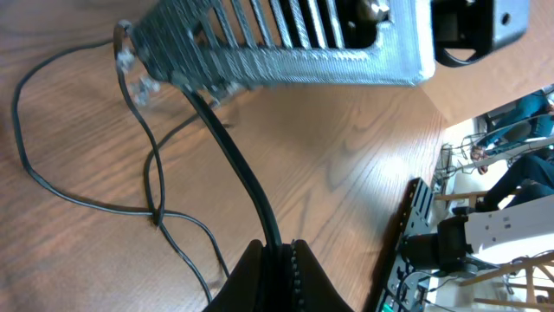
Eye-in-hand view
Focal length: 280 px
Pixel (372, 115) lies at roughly 26.9 in from the camera.
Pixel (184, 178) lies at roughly 14.9 in from the camera.
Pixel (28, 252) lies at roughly 10.6 in from the camera.
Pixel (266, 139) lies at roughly 18.8 in from the camera.
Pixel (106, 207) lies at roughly 12.5 in from the camera.
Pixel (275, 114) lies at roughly 20.0 in from the camera.
